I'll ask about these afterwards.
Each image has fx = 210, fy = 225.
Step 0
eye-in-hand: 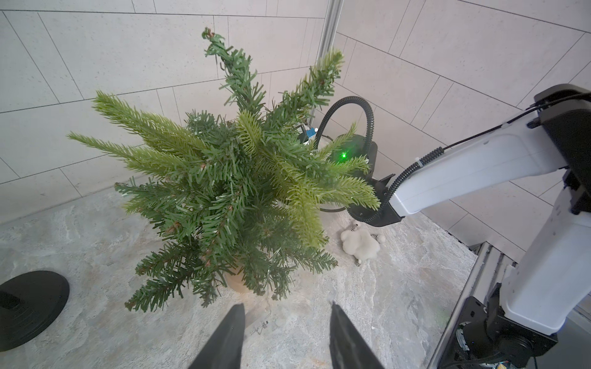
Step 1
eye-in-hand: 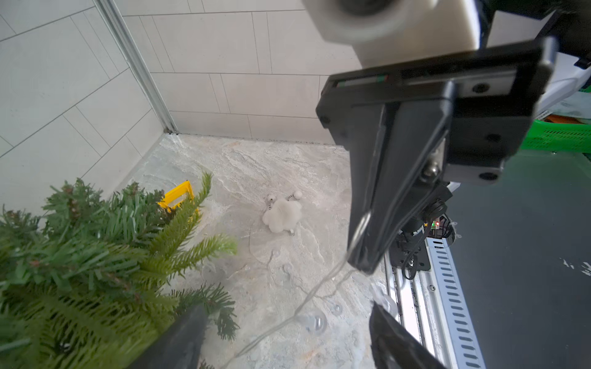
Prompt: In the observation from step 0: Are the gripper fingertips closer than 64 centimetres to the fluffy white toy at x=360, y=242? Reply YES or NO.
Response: YES

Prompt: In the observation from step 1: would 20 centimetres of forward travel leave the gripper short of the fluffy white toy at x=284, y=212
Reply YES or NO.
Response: YES

